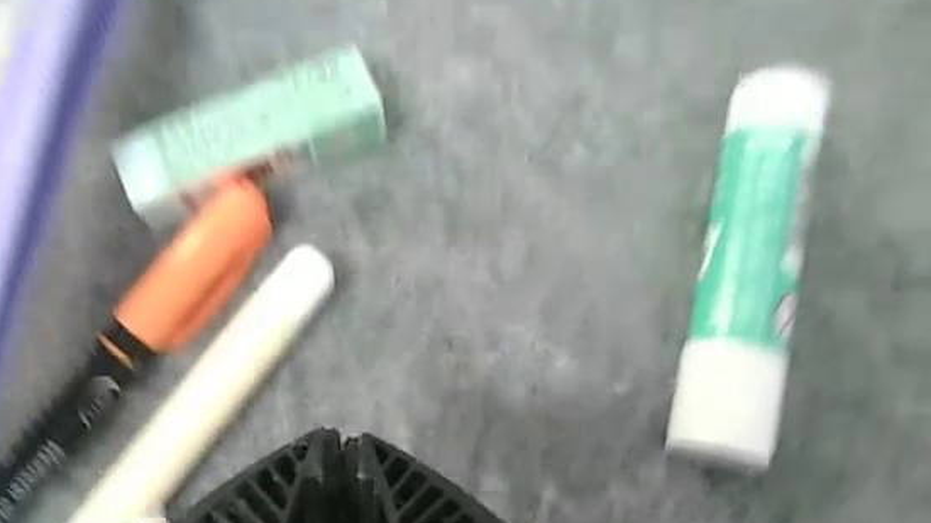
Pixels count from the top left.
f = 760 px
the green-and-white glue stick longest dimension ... 0.085 meters
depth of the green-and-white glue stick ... 0.154 meters
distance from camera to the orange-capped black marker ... 0.166 meters
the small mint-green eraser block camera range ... 0.168 meters
